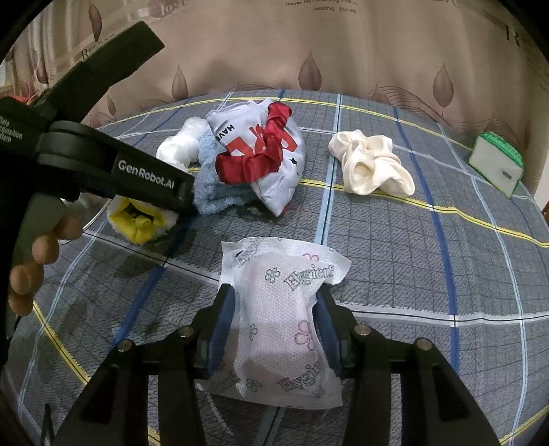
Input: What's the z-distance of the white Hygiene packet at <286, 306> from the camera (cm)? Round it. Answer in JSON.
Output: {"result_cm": 10}
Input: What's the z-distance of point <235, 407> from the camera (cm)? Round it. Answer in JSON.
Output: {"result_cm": 8}
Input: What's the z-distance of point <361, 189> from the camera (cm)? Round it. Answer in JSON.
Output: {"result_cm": 16}
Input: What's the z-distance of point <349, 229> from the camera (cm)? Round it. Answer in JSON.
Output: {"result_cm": 15}
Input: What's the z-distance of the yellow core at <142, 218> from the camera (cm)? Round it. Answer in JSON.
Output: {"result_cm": 14}
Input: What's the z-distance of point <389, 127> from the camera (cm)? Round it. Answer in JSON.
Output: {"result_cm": 28}
